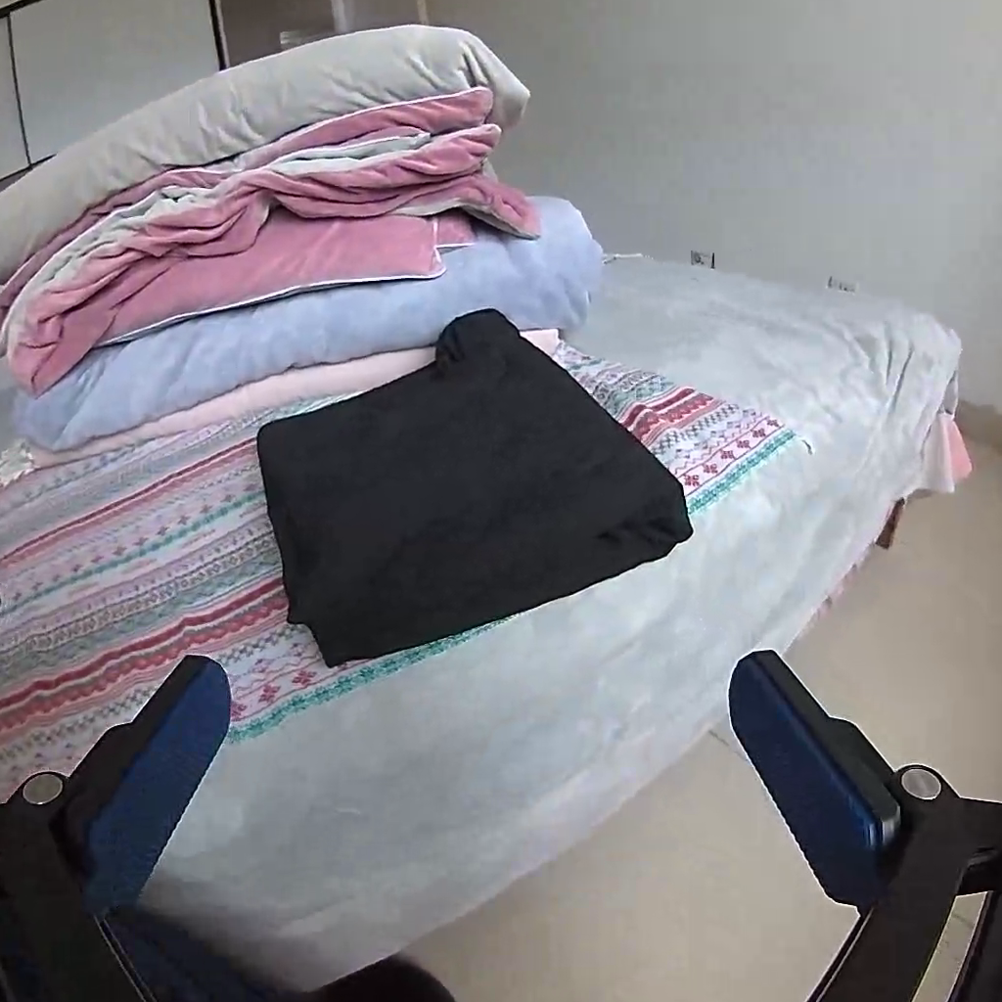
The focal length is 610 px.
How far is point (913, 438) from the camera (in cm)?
75.5
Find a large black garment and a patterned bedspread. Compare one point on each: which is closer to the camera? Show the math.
Large black garment: pixel (471, 491), depth ≈ 47.9 cm
Patterned bedspread: pixel (139, 558), depth ≈ 60.5 cm
Depths: 47.9 < 60.5
Closer to the camera: large black garment
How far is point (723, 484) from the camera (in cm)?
57.1
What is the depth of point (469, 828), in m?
0.46
